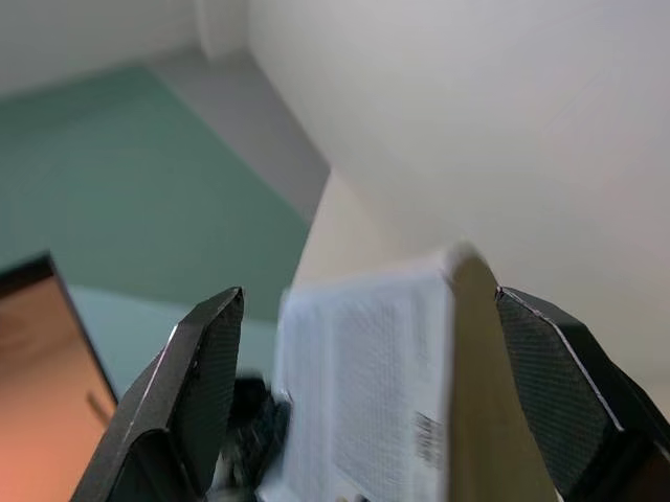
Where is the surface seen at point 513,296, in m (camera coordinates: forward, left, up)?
(0.103, -0.043, -0.012)

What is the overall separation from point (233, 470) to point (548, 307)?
11.05 inches

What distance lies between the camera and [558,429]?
80 millimetres

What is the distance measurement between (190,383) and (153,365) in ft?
0.034

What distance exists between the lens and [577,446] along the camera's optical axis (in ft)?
0.243

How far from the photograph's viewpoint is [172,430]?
0.216 ft

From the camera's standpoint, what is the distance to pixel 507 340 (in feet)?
0.353

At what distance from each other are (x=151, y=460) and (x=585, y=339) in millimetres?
78

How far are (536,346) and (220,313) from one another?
68mm

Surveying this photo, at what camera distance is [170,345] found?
8.2 centimetres

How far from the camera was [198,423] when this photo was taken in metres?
0.076

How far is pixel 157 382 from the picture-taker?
0.073 metres

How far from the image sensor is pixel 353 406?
241 mm

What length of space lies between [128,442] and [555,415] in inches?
2.96

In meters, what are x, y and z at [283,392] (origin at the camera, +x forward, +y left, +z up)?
(0.298, 0.036, -0.103)

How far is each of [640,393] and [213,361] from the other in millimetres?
76

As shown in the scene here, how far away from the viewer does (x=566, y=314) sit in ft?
0.287

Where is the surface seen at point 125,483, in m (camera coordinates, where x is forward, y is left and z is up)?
(0.059, 0.029, -0.033)

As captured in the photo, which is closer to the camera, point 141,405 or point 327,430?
point 141,405
